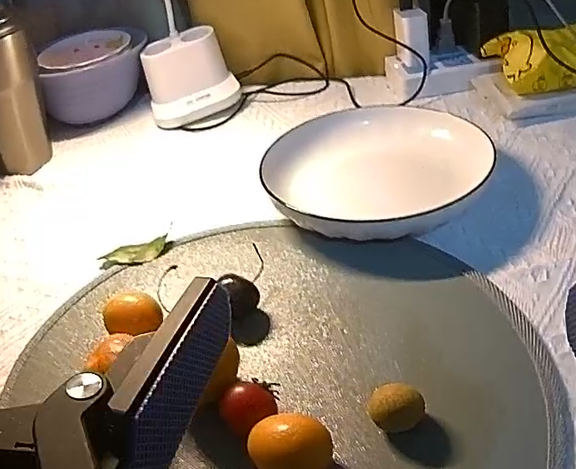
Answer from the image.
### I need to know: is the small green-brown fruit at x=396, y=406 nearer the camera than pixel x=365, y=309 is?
yep

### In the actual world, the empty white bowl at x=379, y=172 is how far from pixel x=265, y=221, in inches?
3.9 inches

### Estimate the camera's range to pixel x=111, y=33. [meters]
0.593 meters

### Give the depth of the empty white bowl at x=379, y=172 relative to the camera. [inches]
15.9 inches

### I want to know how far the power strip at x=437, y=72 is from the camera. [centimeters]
49.9 centimeters

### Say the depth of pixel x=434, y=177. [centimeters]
38.3 centimeters

